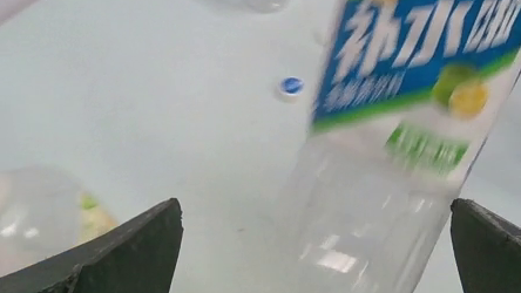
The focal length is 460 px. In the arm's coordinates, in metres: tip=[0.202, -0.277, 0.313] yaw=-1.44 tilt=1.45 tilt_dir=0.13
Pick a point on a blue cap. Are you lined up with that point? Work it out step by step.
Blue cap: pixel (290, 86)
Going straight down, the gripper lands at: (314, 251)
Offset right in the picture ~ -0.030 m
Offset up in the picture ~ 0.299 m
Picture right, in the arm's axes = (cos(yaw), sin(yaw)) = (cos(-1.44), sin(-1.44)) = (0.130, -0.991)
Picture up, in the arm's axes = (-sin(yaw), cos(yaw)) = (0.991, 0.130)
Move = offset right * picture right + offset up * picture up = -0.030 * (0.130, -0.991) + 0.299 * (0.991, 0.130) = (0.292, 0.069) m
Goal = tip + move = (0.202, -0.277) + (0.292, 0.069) = (0.494, -0.208) m
Length of the move = sqrt(0.292**2 + 0.069**2) = 0.300 m
Lined up (within 0.02 m)? 0.300 >= 0.02, so no
